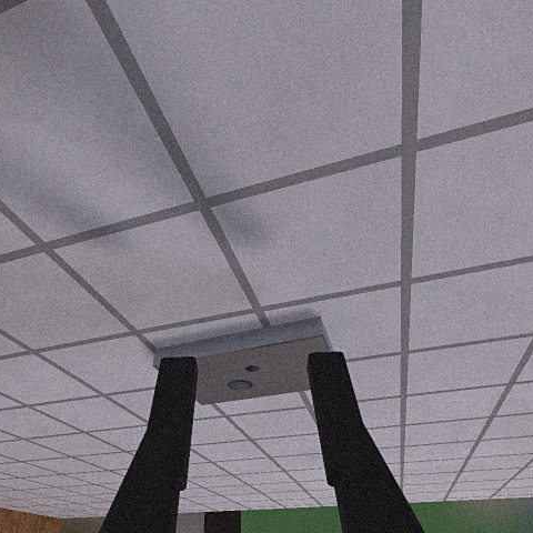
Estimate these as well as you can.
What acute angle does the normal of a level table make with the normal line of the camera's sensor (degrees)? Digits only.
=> 48
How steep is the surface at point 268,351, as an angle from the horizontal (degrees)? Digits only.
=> 2
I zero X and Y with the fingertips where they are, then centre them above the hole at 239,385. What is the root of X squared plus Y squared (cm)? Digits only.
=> 7
